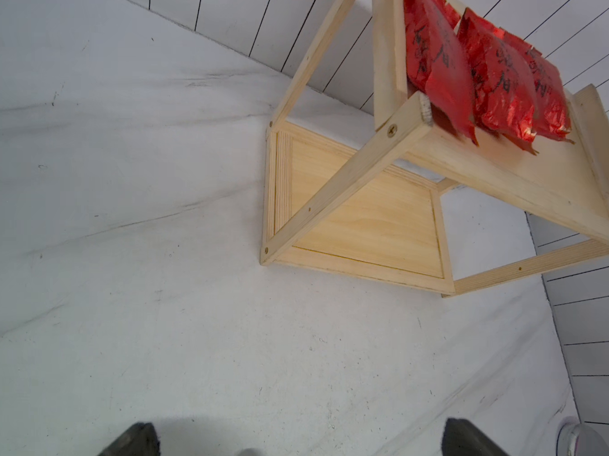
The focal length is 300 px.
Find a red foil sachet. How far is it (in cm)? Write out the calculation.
Pixel: (552, 123)
Opposite edges: (526, 42), (560, 140)
Size in pixels = sqrt((560 - 526)**2 + (140 - 42)**2) = 104 px
Real size ~ 7.7 cm
Depth = focal length * real size / size in pixels = 300 * 7.7 / 104 = 22.2 cm
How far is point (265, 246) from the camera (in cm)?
32.8
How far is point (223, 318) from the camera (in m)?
0.303
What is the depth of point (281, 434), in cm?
29.8
